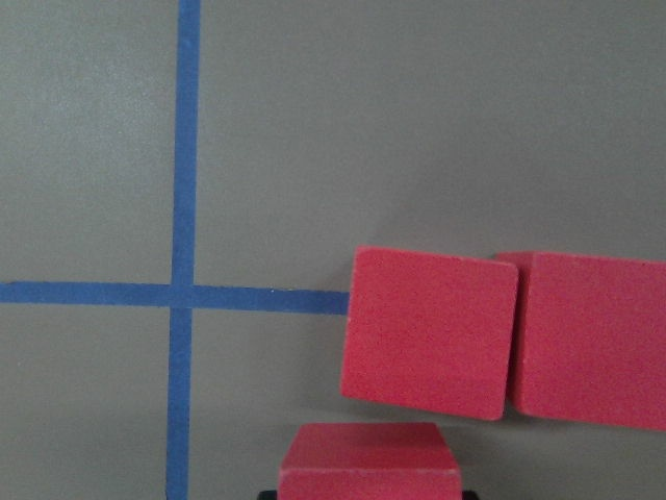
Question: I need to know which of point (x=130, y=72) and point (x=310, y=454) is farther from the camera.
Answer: point (x=130, y=72)

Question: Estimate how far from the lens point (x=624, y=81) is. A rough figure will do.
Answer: 19 centimetres

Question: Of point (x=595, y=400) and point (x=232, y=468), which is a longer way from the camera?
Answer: point (x=232, y=468)

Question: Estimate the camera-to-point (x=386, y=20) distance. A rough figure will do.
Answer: 20 centimetres

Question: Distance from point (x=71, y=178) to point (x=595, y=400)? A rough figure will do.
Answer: 22 centimetres

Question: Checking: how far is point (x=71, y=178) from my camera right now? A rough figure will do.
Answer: 22 centimetres

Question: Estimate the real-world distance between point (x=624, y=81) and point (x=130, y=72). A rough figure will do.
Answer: 21 centimetres

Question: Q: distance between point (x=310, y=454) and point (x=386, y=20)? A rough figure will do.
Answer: 17 centimetres

